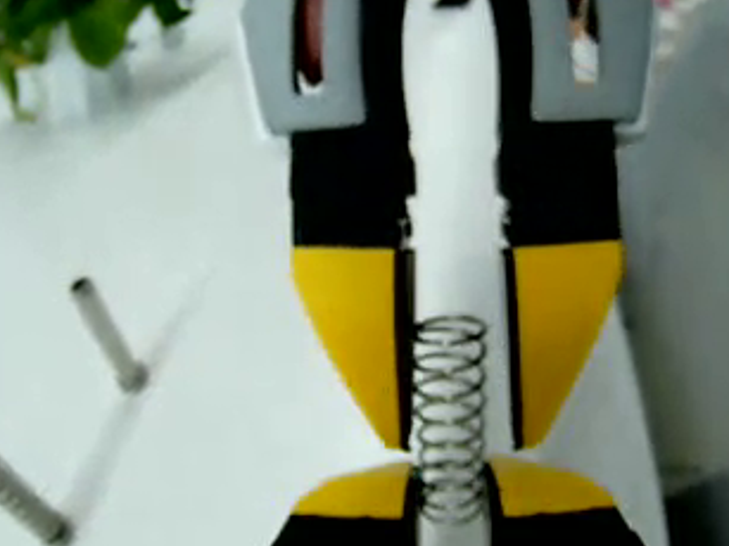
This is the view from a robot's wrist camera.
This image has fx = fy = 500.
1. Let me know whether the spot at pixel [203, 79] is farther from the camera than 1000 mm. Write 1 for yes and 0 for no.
0
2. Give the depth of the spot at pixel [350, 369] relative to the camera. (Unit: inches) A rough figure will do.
About 4 in
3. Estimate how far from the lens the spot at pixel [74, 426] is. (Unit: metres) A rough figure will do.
About 0.20 m
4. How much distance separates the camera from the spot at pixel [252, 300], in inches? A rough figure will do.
About 10 in
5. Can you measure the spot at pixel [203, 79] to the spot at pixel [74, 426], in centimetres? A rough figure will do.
About 51 cm
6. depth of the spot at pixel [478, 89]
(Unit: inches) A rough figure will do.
About 18 in
